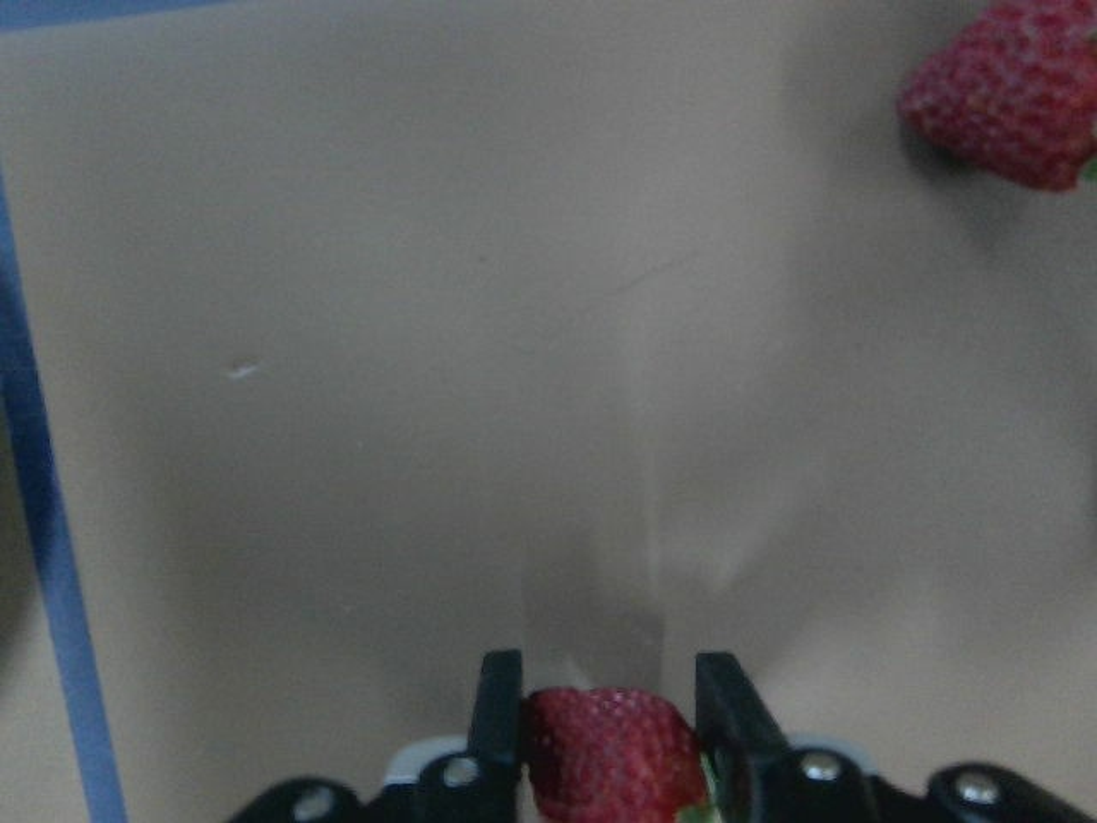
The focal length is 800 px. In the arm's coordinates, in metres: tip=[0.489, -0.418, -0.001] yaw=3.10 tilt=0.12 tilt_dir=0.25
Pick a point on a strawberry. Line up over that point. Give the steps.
Strawberry: at (1007, 98)
Where the gripper would land: (611, 700)
Error right in the picture ≈ 0.060 m
Error up in the picture ≈ 0.107 m
Picture right, in the arm's axes = (cos(yaw), sin(yaw)) = (cos(3.10), sin(3.10)) = (-0.999, 0.042)
Picture up, in the arm's axes = (-sin(yaw), cos(yaw)) = (-0.042, -0.999)
Move = error right × picture right + error up × picture up = 0.060 × (-0.999, 0.042) + 0.107 × (-0.042, -0.999) = (-0.064, -0.104) m
Goal = tip + move = (0.489, -0.418) + (-0.064, -0.104) = (0.425, -0.522) m
Distance to move = √((-0.064)² + (-0.104)²) = 0.122 m
Lined up before moving (within 0.02 m)? 0.122 ≥ 0.02, so no
